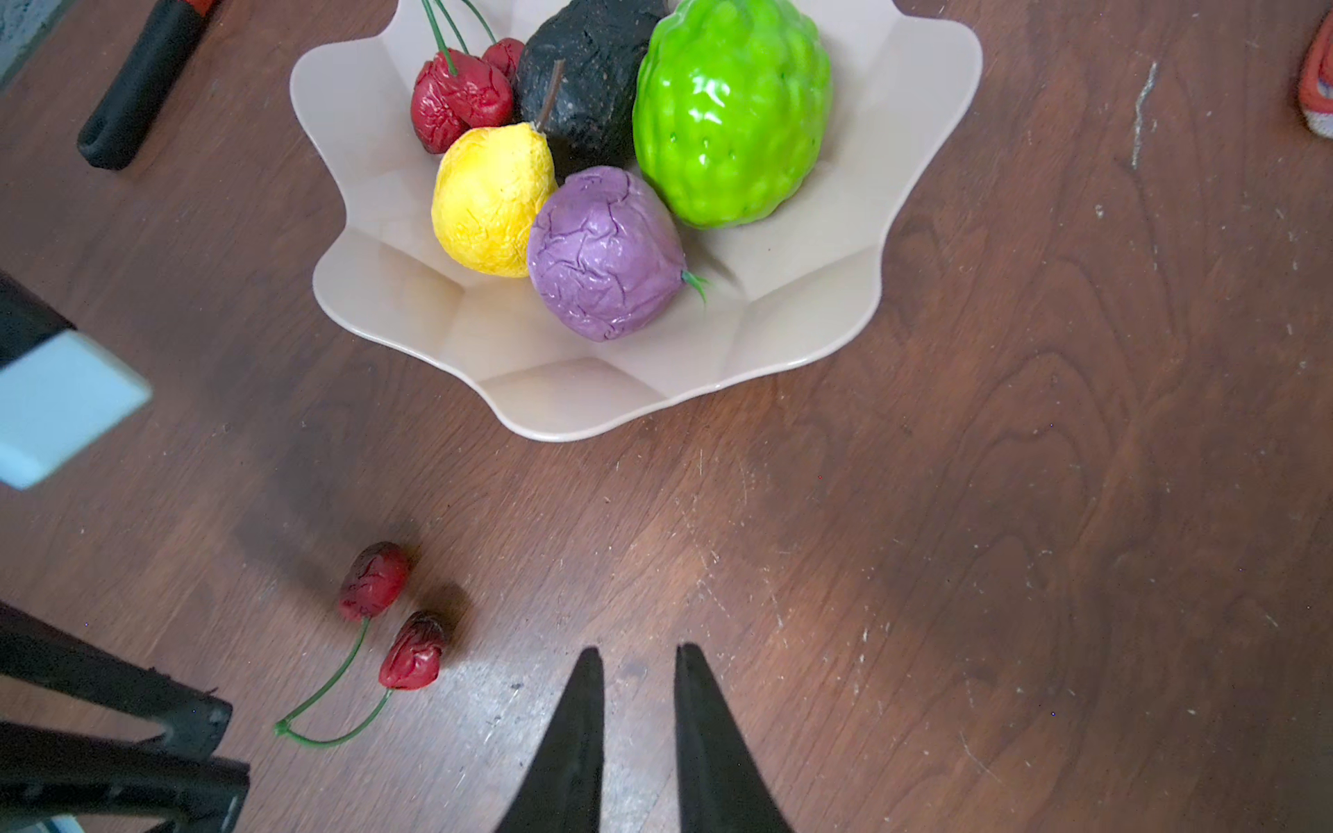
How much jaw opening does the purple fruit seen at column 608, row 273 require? From the image, the width of the purple fruit seen at column 608, row 273 is estimated at 2 inches.
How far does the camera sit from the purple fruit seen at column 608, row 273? The z-distance from the camera to the purple fruit seen at column 608, row 273 is 6 inches.
